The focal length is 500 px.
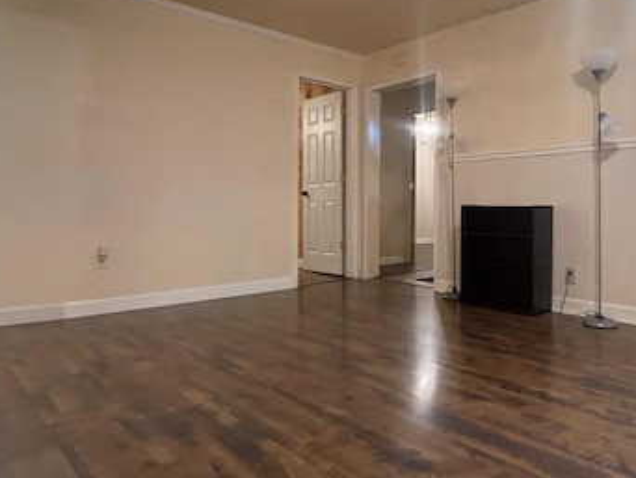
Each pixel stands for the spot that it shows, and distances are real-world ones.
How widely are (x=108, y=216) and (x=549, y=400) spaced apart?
3340 mm

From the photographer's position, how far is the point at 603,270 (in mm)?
3509

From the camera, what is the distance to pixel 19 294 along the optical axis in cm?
372

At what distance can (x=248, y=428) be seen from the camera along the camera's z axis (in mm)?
1920

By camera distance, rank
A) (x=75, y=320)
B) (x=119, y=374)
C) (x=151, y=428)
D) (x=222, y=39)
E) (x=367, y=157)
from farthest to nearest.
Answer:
(x=367, y=157)
(x=222, y=39)
(x=75, y=320)
(x=119, y=374)
(x=151, y=428)

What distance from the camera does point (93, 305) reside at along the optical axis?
3.98 metres

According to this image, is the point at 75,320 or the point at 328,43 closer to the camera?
the point at 75,320

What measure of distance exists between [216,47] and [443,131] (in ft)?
7.25

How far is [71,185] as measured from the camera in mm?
3861

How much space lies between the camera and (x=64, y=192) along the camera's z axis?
3.84 metres

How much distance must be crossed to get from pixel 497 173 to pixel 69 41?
11.5 feet

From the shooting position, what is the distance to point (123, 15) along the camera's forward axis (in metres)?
4.00

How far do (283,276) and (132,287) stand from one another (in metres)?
1.41

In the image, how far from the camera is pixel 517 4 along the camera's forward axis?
3.93m

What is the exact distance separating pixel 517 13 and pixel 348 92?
211 cm

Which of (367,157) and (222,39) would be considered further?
(367,157)

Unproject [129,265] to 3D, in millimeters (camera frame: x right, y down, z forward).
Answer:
(-1441, 184, 4139)

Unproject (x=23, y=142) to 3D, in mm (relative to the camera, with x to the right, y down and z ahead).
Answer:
(-1993, -682, 3669)

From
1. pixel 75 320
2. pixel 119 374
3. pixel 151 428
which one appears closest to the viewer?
pixel 151 428

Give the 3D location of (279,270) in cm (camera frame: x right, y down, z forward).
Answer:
(-34, 29, 501)

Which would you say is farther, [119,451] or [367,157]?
[367,157]

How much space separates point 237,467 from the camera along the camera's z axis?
1642 mm

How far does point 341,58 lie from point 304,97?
4.22 feet
